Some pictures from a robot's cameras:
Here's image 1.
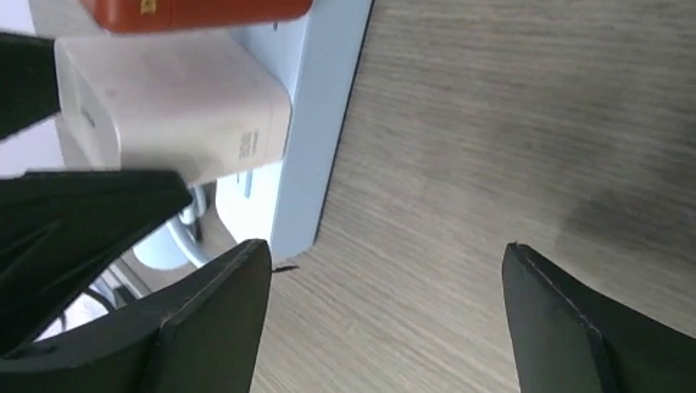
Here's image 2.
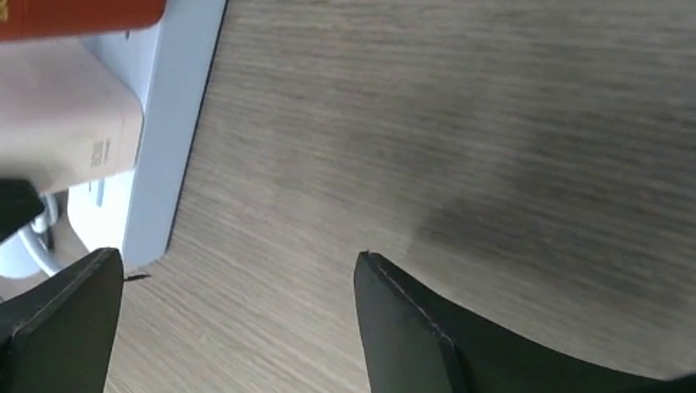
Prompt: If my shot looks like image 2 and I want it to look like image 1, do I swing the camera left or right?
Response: left

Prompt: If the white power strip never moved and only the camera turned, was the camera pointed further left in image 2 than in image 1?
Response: no

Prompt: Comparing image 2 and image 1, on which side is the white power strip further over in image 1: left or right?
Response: right

